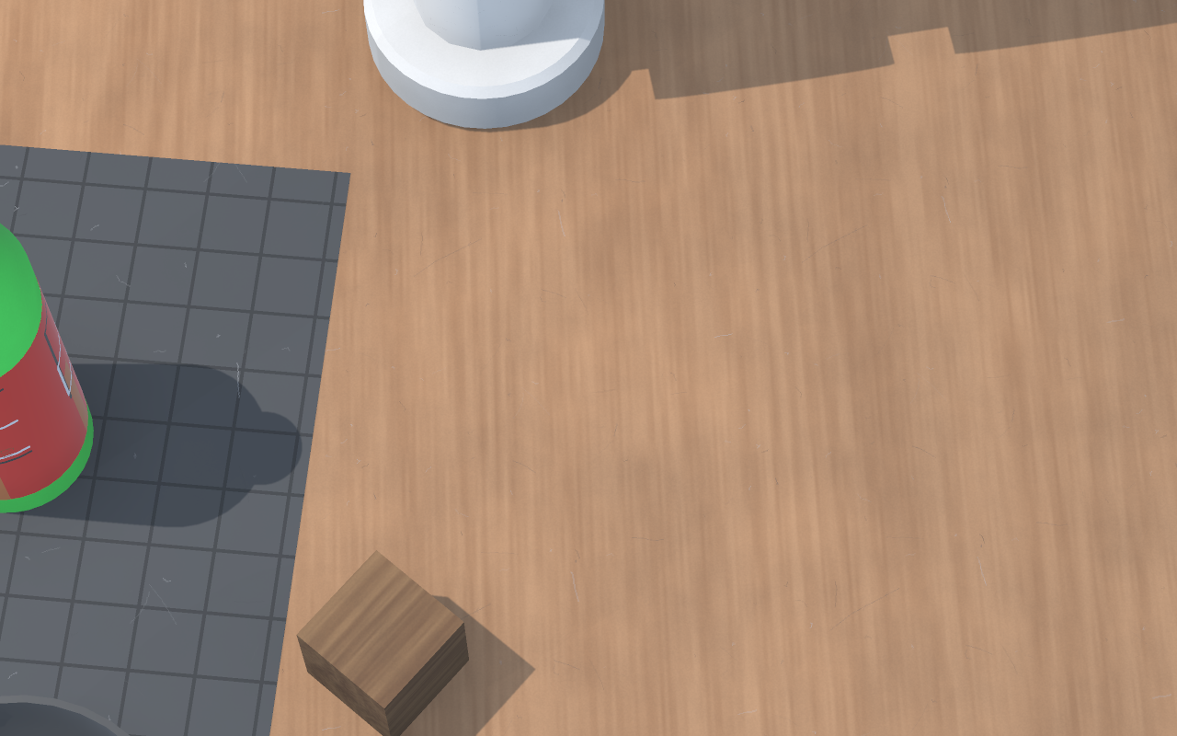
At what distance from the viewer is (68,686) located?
1216 mm

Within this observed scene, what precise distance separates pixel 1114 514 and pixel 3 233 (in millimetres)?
479

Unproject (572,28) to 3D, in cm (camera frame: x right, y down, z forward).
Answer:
(-0.7, -15.1, 130.5)

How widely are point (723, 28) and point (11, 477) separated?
15.19 inches

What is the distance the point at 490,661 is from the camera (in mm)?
1220

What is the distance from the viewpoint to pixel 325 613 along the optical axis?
3.867ft

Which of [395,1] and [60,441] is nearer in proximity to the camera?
[60,441]

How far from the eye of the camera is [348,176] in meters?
1.315

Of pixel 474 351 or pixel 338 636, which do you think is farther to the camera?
pixel 474 351

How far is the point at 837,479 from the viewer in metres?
1.253

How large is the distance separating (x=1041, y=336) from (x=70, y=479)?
0.425 metres

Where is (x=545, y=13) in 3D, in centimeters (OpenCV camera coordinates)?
(-1.9, -15.9, 130.7)

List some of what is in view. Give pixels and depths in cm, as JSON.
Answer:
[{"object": "block", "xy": [383, 646], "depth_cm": 117.3}]

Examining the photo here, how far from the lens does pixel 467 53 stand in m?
1.300

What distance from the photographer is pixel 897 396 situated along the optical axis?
1.268 m

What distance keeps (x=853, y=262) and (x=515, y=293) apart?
15.1 cm

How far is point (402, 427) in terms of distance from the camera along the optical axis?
1264mm
